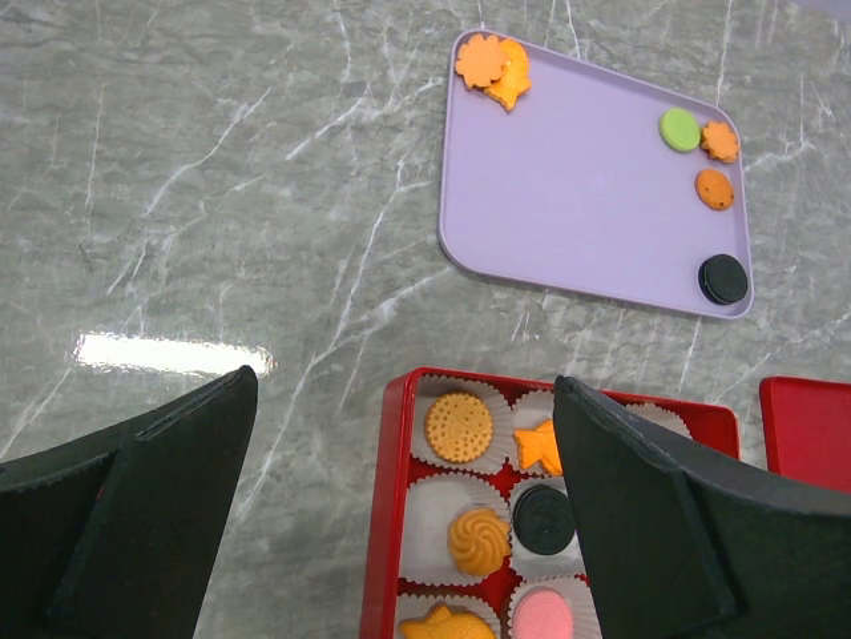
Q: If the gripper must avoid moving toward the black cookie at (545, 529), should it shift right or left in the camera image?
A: left
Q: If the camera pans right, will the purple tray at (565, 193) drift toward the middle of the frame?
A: yes
